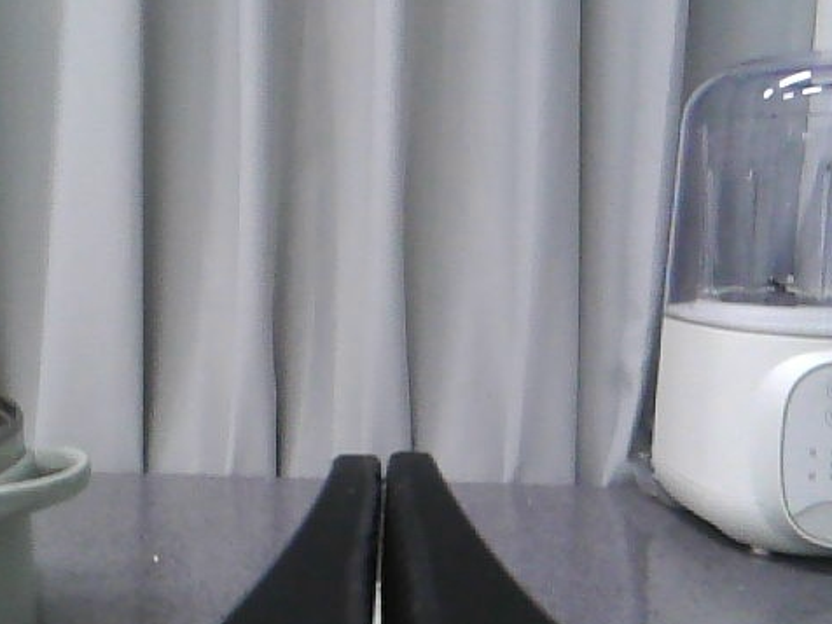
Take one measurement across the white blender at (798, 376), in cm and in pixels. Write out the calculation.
Physical size ≈ 36.1 cm
Edges: (798, 56), (798, 553)
Size in pixels = 553 − 56 = 497 px
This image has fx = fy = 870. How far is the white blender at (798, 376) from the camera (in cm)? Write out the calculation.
Distance from the camera = focal length × physical size ÷ size in pixels = 870 × 36.1 ÷ 497 = 63.2 cm
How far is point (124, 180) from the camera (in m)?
0.78
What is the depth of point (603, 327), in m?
0.81
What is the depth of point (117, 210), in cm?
78.0
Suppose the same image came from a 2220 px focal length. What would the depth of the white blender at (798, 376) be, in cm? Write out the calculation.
Distance from the camera = focal length × physical size ÷ size in pixels = 2220 × 36.1 ÷ 497 = 161.3 cm
